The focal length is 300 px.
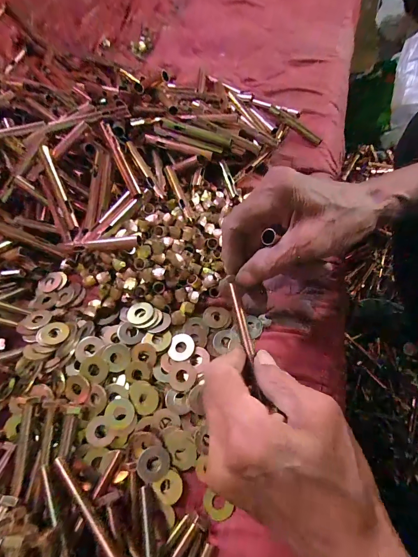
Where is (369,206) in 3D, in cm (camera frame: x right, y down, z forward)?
(12.1, -5.3, 21.0)

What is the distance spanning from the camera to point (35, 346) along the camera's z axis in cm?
29.7

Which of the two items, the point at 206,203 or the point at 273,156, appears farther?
the point at 273,156

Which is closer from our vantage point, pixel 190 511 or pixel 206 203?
pixel 190 511

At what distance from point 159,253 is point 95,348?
107 millimetres

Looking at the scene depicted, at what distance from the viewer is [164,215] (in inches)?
12.99

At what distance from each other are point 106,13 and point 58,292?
759 millimetres

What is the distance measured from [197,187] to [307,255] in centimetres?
18.8

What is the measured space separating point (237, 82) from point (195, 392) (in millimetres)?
468

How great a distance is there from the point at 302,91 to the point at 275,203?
333 millimetres

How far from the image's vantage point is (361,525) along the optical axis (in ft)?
0.43

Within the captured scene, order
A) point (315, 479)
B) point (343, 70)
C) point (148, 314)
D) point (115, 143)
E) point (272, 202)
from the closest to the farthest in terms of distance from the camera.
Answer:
point (315, 479) → point (272, 202) → point (148, 314) → point (115, 143) → point (343, 70)

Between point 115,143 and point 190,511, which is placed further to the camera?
point 115,143

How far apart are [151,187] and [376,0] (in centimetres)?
161.7

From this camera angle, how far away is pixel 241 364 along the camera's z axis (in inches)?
7.20

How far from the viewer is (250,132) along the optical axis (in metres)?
0.36

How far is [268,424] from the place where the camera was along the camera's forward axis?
0.467ft

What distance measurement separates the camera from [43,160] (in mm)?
333

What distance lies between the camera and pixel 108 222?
32.7 cm

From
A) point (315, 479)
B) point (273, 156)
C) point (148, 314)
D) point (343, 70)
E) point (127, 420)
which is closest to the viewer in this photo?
point (315, 479)

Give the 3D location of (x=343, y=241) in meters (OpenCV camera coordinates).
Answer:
(0.100, -0.027, 0.208)

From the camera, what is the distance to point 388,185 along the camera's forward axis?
21.8cm

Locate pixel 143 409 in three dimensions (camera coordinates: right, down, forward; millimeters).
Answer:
(-53, 113, 257)
